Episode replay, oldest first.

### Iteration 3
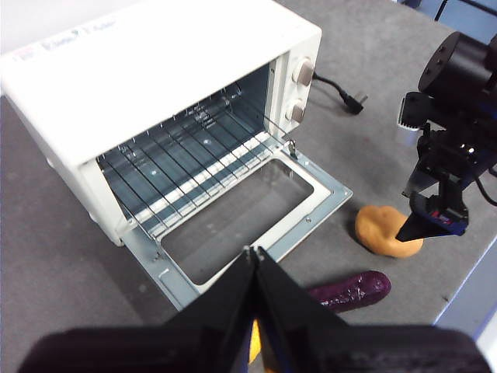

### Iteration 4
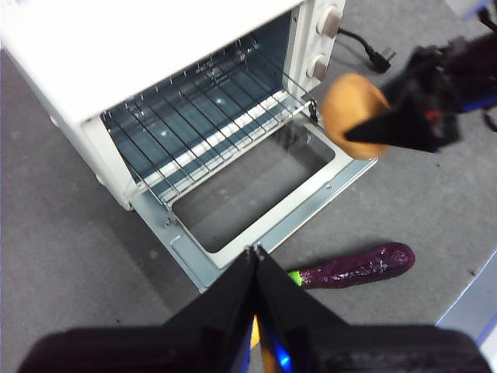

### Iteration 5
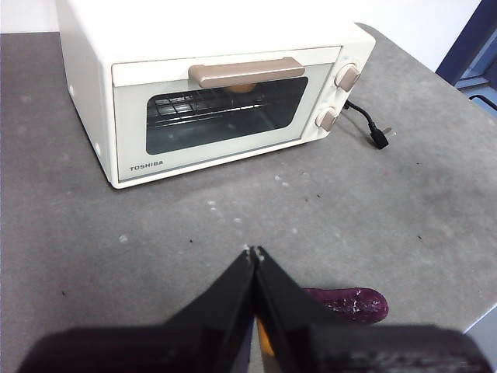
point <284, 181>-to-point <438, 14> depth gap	79 cm
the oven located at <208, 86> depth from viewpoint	35 cm
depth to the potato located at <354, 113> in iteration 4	33 cm
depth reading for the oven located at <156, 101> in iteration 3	38 cm
